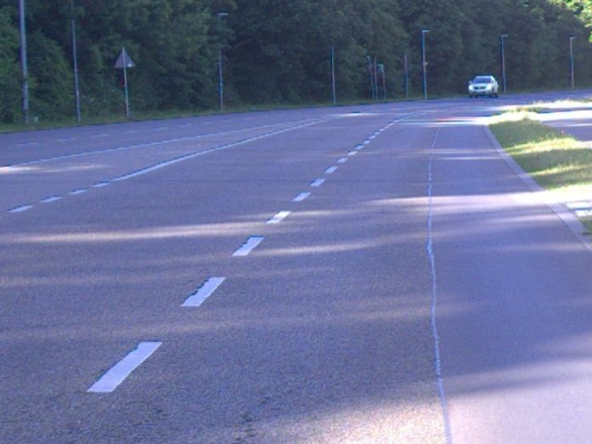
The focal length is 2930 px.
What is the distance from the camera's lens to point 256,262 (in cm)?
2569

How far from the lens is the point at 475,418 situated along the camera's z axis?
13.9 m

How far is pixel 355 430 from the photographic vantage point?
13350 millimetres

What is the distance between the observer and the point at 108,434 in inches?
521

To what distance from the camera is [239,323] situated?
19.4 metres

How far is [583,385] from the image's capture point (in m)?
15.4

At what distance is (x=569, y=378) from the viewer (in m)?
15.8

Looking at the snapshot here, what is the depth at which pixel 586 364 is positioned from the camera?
1667 centimetres

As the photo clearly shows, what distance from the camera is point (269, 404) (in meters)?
14.5

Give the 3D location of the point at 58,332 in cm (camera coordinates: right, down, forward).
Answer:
(-151, 70, 1874)

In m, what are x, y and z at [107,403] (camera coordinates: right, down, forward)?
(-0.93, 0.89, 14.58)
